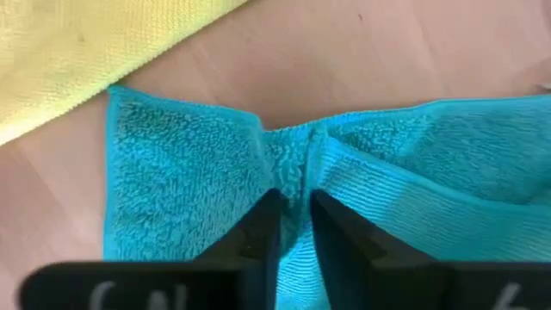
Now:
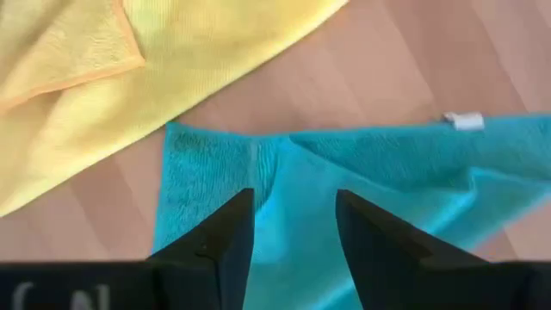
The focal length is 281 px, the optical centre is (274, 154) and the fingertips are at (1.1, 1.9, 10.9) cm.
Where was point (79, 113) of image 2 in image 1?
out of view
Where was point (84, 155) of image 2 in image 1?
out of view
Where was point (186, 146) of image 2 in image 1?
[146, 129]
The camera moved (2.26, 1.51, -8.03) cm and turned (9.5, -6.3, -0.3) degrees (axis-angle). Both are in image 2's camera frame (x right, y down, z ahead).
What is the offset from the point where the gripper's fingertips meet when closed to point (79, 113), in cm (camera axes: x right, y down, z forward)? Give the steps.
Match in image 1: out of view, so can't triangulate
Depth by eye ≈ 21.3 cm
Right of the camera = (x - centre x) × depth / focal length = (79 - 274) × 21.3 / 281 = -14.8 cm
Down from the camera = (y - centre y) × depth / focal length = (113 - 154) × 21.3 / 281 = -3.1 cm
From the fingertips = (right, down, depth) - fingertips = (-14.8, -3.1, 21.3) - (1.1, 1.9, 10.9) = (-15.9, -5.0, 10.4) cm
Is that point where the fingertips would close? no
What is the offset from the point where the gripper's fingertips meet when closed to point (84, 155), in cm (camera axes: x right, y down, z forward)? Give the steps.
Match in image 1: out of view, so can't triangulate
Depth by eye ≈ 21.4 cm
Right of the camera = (x - centre x) × depth / focal length = (84 - 274) × 21.4 / 281 = -14.5 cm
Down from the camera = (y - centre y) × depth / focal length = (155 - 154) × 21.4 / 281 = 0.1 cm
From the fingertips = (right, down, depth) - fingertips = (-14.5, 0.1, 21.4) - (1.1, 1.9, 10.9) = (-15.6, -1.8, 10.5) cm
Is that point where the fingertips would close? no
